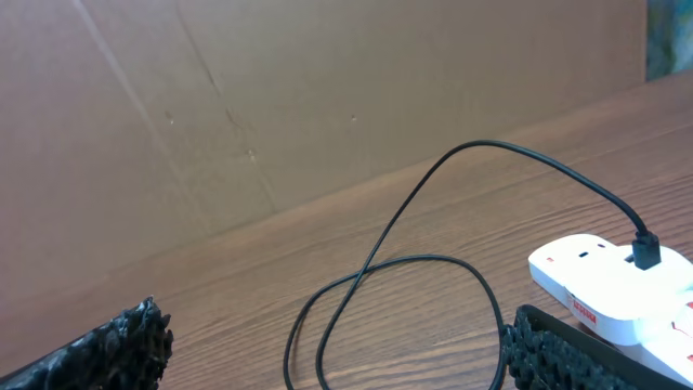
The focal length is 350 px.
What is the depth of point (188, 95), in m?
0.578
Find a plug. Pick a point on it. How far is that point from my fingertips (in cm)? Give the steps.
Where the fingertips would meet: at (342, 322), depth ~ 9.5 cm
Plug: at (645, 243), depth ~ 21.5 cm
Ahead = object depth - fingertip depth = 21.5 - 9.5 = 12.0 cm
Right of the fingertips ~ 18.7 cm
Down from the fingertips ~ -0.4 cm
Total distance = sqrt(ahead**2 + right**2 + down**2) = sqrt(12.0**2 + 18.7**2 + (-0.4)**2) = 22.2 cm
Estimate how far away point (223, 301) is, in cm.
46.7
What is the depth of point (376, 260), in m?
0.424
